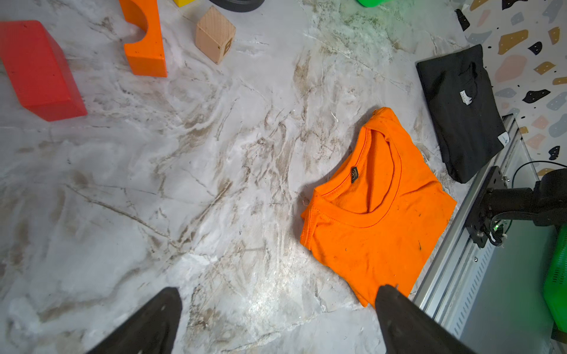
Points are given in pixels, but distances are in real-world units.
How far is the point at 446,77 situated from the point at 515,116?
1.163 feet

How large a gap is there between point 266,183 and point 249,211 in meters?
0.037

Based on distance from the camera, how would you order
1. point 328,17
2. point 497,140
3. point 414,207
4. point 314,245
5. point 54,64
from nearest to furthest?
point 54,64, point 314,245, point 328,17, point 414,207, point 497,140

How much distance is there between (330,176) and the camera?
0.283 metres

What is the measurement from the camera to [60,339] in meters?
0.157

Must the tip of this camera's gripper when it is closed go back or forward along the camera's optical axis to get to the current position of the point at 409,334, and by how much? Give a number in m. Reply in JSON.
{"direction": "back", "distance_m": 0.022}

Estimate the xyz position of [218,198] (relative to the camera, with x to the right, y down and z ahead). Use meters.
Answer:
(-0.068, 0.017, 0.215)

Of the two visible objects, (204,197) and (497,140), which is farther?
(497,140)

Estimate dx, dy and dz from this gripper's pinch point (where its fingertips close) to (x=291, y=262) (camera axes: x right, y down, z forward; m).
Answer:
(0.013, 0.042, 0.151)

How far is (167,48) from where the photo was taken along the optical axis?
8.18 inches

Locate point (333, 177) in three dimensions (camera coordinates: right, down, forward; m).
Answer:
(0.075, -0.007, 0.280)

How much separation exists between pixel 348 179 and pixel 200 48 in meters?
0.239

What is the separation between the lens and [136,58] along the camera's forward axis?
17.3 cm

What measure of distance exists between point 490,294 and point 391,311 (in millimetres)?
574

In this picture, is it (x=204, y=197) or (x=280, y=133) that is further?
(x=280, y=133)

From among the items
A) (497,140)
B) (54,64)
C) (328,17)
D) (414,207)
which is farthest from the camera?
(497,140)

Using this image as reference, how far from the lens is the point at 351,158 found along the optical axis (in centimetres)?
29.0

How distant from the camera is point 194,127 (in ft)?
0.695

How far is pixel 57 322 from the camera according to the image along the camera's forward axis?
0.515ft

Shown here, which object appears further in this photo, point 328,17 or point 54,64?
point 328,17

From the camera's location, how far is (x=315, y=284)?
0.258 m

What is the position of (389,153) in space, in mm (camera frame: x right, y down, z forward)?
(174, -43, 317)

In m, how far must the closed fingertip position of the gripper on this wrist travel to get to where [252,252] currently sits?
0.137

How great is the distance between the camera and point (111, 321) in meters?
0.171

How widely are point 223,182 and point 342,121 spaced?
196 mm

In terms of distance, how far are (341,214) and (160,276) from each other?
0.212 m

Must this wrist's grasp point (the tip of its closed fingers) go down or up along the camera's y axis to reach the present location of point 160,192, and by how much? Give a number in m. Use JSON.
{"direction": "up", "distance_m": 0.042}
